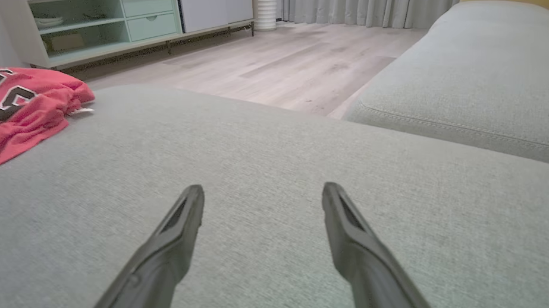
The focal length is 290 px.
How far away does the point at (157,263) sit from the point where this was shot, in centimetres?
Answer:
7.1
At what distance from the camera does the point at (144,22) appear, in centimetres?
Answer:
200.8
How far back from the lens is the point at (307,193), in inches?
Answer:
8.9
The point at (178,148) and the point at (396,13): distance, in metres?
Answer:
3.592
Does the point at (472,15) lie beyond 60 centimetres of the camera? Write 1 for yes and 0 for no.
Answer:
1
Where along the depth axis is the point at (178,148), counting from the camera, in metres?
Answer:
0.293
